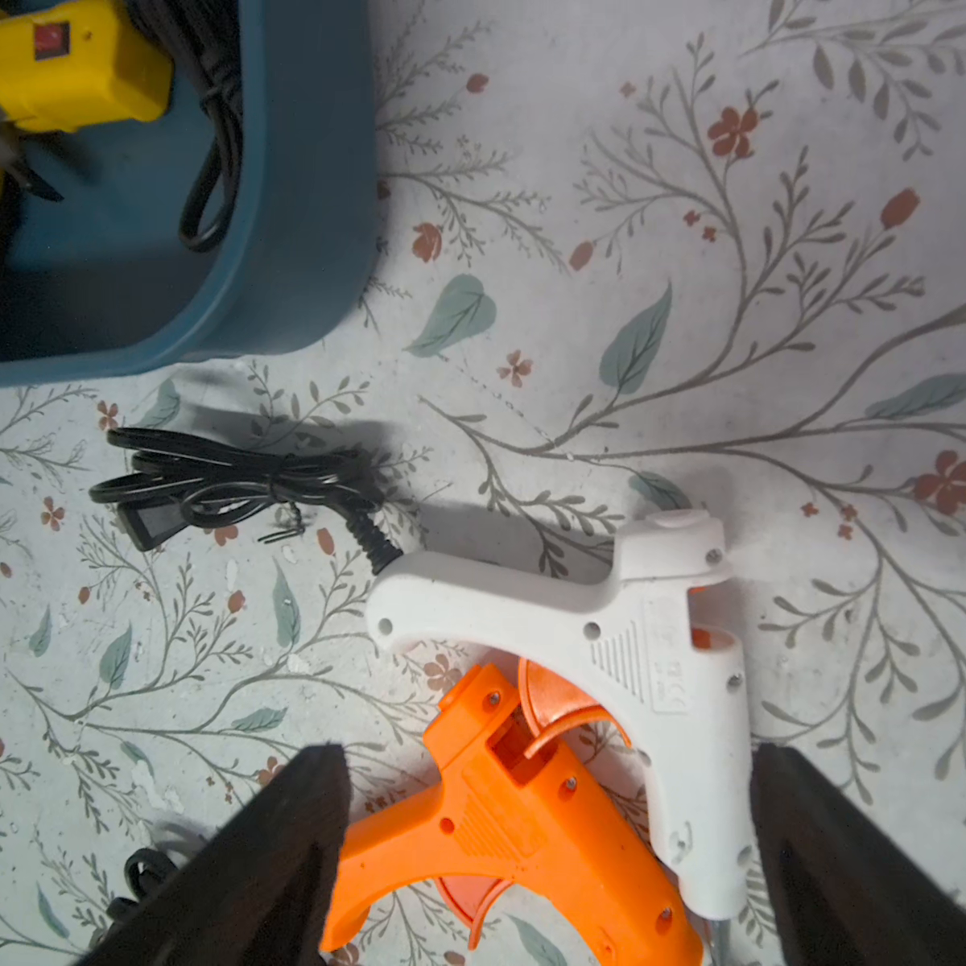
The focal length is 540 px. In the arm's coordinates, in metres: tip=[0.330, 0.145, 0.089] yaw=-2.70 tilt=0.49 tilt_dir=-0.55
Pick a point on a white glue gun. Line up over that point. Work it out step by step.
White glue gun: pixel (615, 635)
Where the gripper would land: (608, 656)
Offset right in the image ≈ 0.002 m
Offset up in the image ≈ 0.006 m
Image right, in the arm's axes = (cos(yaw), sin(yaw)) = (cos(-2.70), sin(-2.70)) = (-0.904, -0.427)
Image up, in the arm's axes = (-sin(yaw), cos(yaw)) = (0.427, -0.904)
Move = offset right · image right + offset up · image up = 0.002 · (-0.904, -0.427) + 0.006 · (0.427, -0.904) = (0.001, -0.006) m
Goal = tip + move = (0.330, 0.145) + (0.001, -0.006) = (0.331, 0.139) m
Length of the move = √(0.001² + (-0.006)²) = 0.006 m
Lined up before the move (within 0.02 m)? 0.006 < 0.02, so yes
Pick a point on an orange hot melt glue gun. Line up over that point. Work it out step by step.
Orange hot melt glue gun: pixel (518, 819)
Where the gripper would land: (608, 656)
Offset right in the image ≈ -0.027 m
Offset up in the image ≈ -0.050 m
Image right, in the arm's axes = (cos(yaw), sin(yaw)) = (cos(-2.70), sin(-2.70)) = (-0.904, -0.427)
Image up, in the arm's axes = (-sin(yaw), cos(yaw)) = (0.427, -0.904)
Move = offset right · image right + offset up · image up = -0.027 · (-0.904, -0.427) + (-0.050) · (0.427, -0.904) = (0.003, 0.057) m
Goal = tip + move = (0.330, 0.145) + (0.003, 0.057) = (0.333, 0.202) m
Length of the move = √(0.003² + 0.057²) = 0.057 m
Lined up before the move (within 0.02 m)? 0.057 ≥ 0.02, so no
